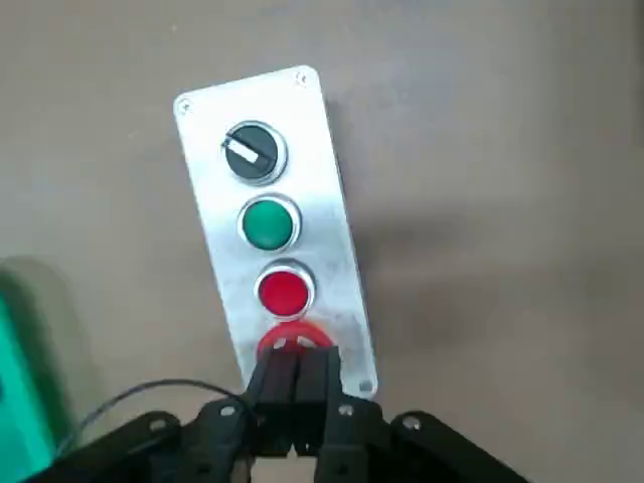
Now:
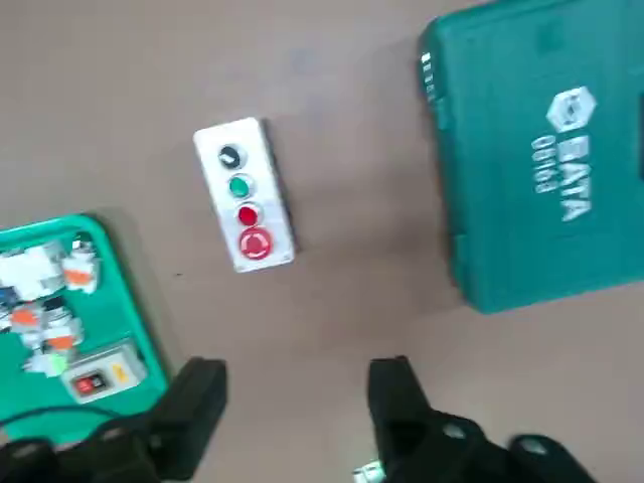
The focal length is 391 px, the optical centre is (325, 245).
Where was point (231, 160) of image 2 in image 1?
[254, 157]
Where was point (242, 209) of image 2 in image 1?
[271, 276]
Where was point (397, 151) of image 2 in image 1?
[589, 170]
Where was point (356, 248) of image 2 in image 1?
[487, 357]
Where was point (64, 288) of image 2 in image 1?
out of view
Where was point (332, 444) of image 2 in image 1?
out of view
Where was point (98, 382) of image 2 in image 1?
out of view
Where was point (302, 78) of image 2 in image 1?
[407, 19]
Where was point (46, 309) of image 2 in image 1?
out of view
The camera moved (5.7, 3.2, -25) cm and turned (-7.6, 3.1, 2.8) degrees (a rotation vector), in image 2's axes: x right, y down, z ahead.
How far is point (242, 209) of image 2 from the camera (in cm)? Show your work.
Match in image 1: (271, 276)
Lens distortion: small
Without the rotation = (271, 276) rotated by (7.6, -3.1, -2.8) degrees = (250, 227)
Disparity in y = 227 − 209 = 18 px
Pixels from centre = 227 − 245 = -18 px
Depth = (focal length × move down − pixels from centre × move ahead) / disparity = (391 × 3.2 − (-18) × (-25)) / 18 = (1251.2 − 450) / 18 = 801.2 / 18 = 44.5 cm
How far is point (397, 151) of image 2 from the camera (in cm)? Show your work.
Match in image 1: (589, 170)
Lens distortion: small
Without the rotation = (589, 170) rotated by (7.6, -3.1, -2.8) degrees = (563, 106)
Disparity in x = 563 − 397 = 166 px
Pixels from centre = 563 − 325 = 238 px
Depth = (focal length × move right − pixels from centre × move ahead) / disparity = (391 × 5.7 − 238 × (-25)) / 166 = (2228.7 − (-5950)) / 166 = 8178.7 / 166 = 49.3 cm
